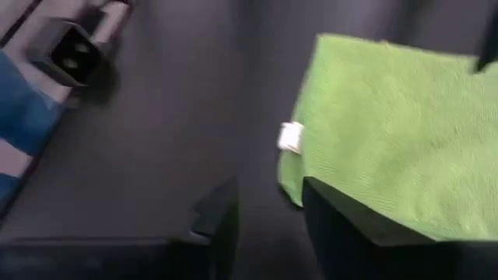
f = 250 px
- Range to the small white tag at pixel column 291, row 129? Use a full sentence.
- From the viewpoint of this photo, the small white tag at pixel column 291, row 129 is 20.4 cm away.
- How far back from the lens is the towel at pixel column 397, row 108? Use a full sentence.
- The camera sees the towel at pixel column 397, row 108 at a depth of 19.7 cm.
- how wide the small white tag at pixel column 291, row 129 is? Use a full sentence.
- The small white tag at pixel column 291, row 129 is roughly 1.7 cm across.
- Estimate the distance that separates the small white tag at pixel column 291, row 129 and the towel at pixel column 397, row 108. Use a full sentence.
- The real-world distance between the small white tag at pixel column 291, row 129 and the towel at pixel column 397, row 108 is approximately 8.4 cm.
